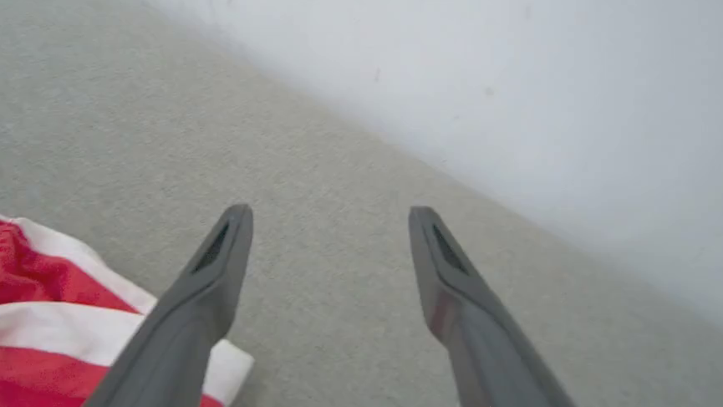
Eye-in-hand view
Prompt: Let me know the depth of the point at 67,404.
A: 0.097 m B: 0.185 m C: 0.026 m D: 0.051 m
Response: B: 0.185 m

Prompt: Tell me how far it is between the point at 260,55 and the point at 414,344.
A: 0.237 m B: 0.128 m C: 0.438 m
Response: C: 0.438 m

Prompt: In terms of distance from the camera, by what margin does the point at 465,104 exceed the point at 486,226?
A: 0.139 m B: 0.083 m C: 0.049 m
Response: B: 0.083 m

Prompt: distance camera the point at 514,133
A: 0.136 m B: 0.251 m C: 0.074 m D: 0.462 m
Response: D: 0.462 m

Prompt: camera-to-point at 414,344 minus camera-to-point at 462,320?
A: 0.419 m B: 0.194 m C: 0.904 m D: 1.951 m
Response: B: 0.194 m

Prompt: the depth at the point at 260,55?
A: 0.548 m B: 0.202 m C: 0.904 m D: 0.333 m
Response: A: 0.548 m

